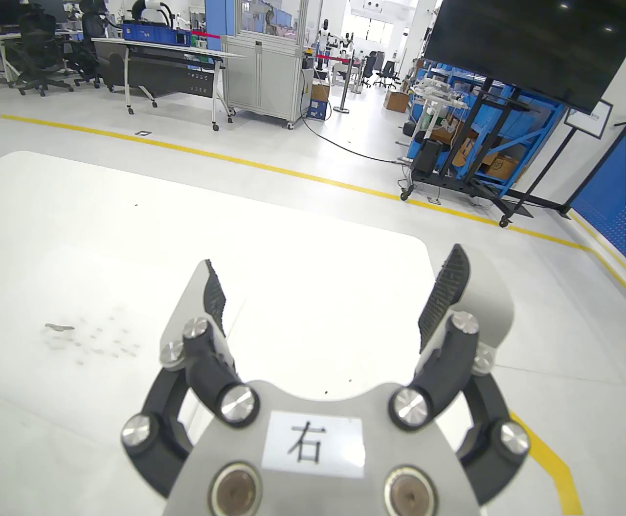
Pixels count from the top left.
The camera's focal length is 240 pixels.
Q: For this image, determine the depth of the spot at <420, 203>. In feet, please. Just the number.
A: 7.1
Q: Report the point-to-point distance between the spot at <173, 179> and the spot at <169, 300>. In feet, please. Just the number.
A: 6.2
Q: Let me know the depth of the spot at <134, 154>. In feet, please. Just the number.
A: 6.6
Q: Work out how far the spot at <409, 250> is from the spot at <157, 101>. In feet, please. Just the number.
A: 13.7
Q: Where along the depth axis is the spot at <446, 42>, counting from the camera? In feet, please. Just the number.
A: 5.2
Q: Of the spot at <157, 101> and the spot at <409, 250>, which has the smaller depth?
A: spot at <409, 250>
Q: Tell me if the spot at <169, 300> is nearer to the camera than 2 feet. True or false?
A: True.
